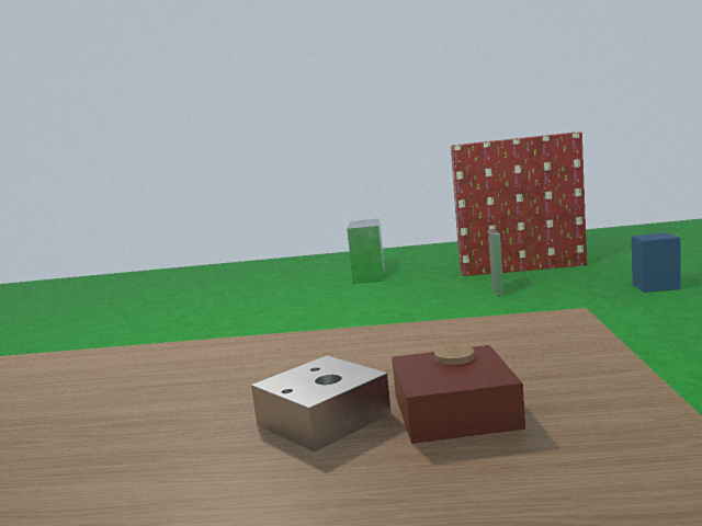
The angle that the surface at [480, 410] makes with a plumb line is 0 deg.
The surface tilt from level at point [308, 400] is 1 deg.
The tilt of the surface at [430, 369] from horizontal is 0 deg.
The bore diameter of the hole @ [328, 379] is 3.1 cm.
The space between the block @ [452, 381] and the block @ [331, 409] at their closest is 1.1 cm.
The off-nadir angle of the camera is 79 deg.
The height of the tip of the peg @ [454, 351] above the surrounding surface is 0.7 cm.
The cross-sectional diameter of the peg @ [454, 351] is 4.6 cm.
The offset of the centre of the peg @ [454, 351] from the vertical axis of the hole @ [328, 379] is 14.8 cm.
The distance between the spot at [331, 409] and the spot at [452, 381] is 13.0 cm.
